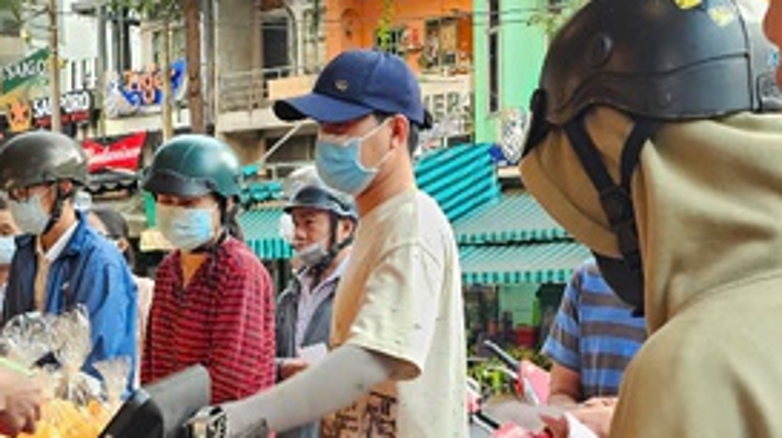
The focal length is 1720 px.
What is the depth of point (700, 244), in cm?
130.2
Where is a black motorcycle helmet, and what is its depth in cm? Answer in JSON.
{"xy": [651, 81], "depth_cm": 130.9}
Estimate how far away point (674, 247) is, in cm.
130.5
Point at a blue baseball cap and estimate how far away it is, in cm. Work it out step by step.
Position in the image: (359, 90)
Opposite edges: (273, 104), (419, 84)
Apparent size = sqrt((419 - 273)^2 + (104 - 84)^2) = 147 px
Physical size ≈ 21.7 cm
Distance from the camera = focal length * physical size / apparent size = 1720 * 21.7 / 147 = 253.9 cm
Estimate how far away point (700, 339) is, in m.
1.228
